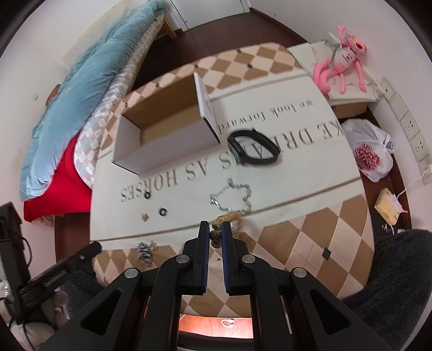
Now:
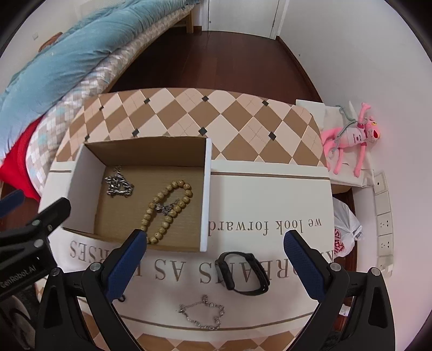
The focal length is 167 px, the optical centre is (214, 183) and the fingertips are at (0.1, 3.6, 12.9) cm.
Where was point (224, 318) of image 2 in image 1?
[252, 198]
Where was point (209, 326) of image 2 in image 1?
[241, 210]
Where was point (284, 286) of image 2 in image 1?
[299, 155]
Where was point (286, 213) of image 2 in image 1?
[276, 103]
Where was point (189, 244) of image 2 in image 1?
[206, 141]
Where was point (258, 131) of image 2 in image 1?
[238, 67]
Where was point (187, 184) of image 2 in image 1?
[196, 110]
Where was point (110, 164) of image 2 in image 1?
[143, 127]
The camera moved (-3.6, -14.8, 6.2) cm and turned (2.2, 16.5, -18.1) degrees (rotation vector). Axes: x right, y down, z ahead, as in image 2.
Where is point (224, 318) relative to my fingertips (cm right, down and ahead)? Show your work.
In image 1: (252, 198)
Lens distortion: too large to triangulate
Depth ~ 17.1 cm
Right of the camera ~ 1.3 cm
Down from the camera ~ 18.2 cm
Offset = (right, down, depth) - fingertips = (1.3, 18.2, 17.1) - (0.1, 3.6, 12.9) = (1.2, 14.6, 4.2) cm
Between the fingers? no
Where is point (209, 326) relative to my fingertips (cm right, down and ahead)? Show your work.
In image 1: (241, 210)
Lens distortion: too large to triangulate
Depth ~ 16.4 cm
Right of the camera ~ -0.7 cm
Down from the camera ~ 19.4 cm
Offset = (right, down, depth) - fingertips = (-0.7, 19.4, 16.4) - (0.1, 3.6, 12.9) = (-0.8, 15.8, 3.5) cm
Between the fingers? no
